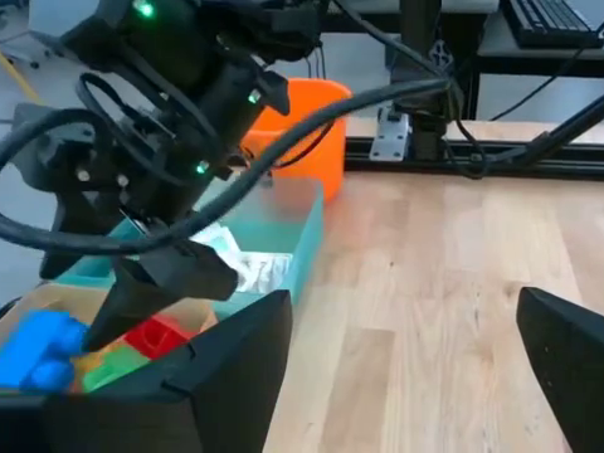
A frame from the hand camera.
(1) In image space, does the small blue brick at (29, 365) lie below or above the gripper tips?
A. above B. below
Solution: B.
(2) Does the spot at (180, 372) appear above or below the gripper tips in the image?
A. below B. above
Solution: A.
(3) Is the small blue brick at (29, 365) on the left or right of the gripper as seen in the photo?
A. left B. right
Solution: A.
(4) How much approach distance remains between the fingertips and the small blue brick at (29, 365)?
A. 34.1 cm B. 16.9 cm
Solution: B.
